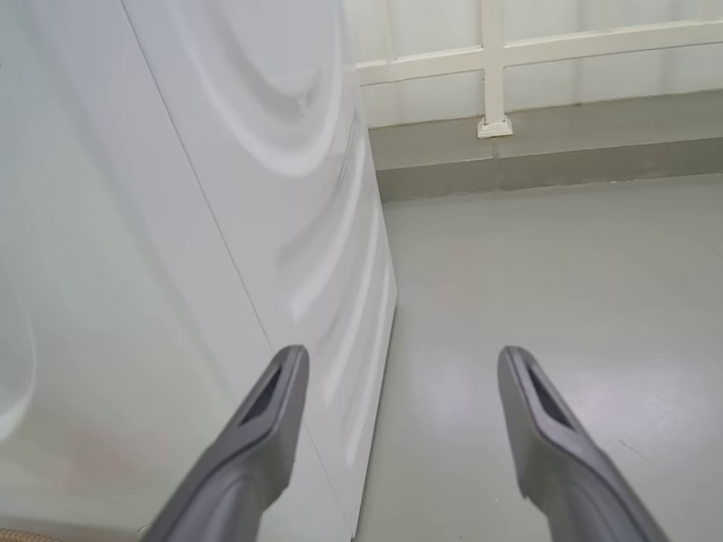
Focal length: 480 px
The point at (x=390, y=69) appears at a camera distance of 36.9 in.
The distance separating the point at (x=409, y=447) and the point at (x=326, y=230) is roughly 10.7 in.
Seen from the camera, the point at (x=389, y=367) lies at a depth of 24.7 in.
